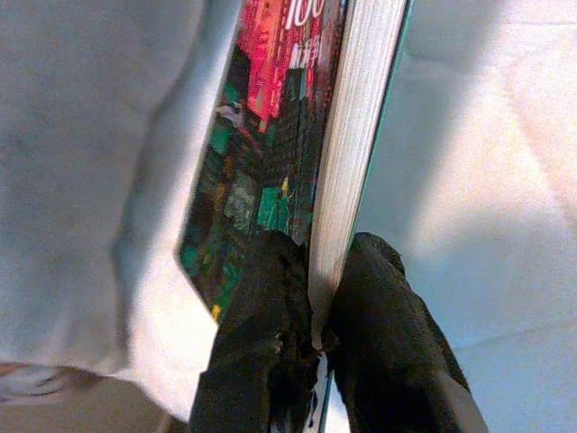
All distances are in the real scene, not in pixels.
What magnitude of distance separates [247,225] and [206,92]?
0.11 m

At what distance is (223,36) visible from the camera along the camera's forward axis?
232mm

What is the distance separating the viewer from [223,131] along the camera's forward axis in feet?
0.67

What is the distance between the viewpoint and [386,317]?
65 mm

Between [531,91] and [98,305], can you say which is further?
[98,305]

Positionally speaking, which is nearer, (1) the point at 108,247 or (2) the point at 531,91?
(2) the point at 531,91

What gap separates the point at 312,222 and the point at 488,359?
10.5 centimetres

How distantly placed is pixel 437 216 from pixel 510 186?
29 millimetres

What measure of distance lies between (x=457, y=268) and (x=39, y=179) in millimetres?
190

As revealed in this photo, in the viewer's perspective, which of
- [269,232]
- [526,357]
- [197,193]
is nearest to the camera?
[269,232]

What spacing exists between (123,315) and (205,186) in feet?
0.35

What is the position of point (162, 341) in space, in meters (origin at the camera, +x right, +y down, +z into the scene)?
(-0.077, 0.080, 0.229)

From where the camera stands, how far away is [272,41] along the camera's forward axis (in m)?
0.16

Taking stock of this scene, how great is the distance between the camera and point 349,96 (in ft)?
0.23

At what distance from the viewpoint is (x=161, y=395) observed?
235 millimetres

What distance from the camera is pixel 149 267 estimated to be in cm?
23.9

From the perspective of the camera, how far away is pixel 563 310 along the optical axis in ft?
0.41

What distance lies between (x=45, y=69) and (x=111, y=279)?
0.414 ft

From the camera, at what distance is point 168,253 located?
23.4 cm

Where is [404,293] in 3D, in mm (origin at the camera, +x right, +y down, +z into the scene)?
(22, 15, 68)

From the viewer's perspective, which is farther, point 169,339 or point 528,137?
point 169,339

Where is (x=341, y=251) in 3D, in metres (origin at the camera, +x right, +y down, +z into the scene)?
(0.011, 0.008, 0.074)

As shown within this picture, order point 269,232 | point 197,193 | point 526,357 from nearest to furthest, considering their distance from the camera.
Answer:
1. point 269,232
2. point 526,357
3. point 197,193
